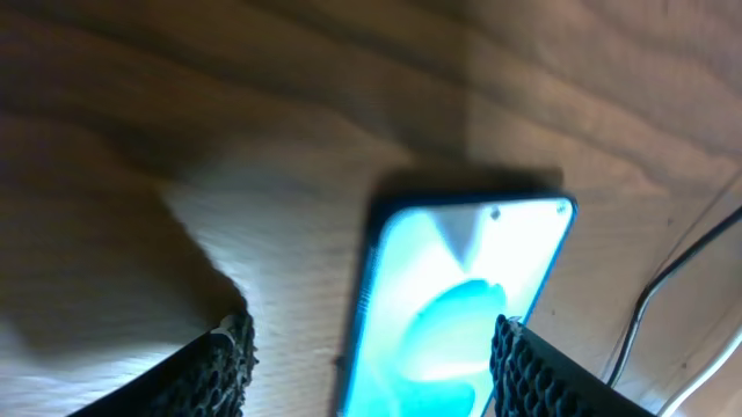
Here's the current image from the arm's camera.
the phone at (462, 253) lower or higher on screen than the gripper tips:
Higher.
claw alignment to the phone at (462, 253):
0.026 m right, 0.013 m up.
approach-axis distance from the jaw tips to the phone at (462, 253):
0.021 m.
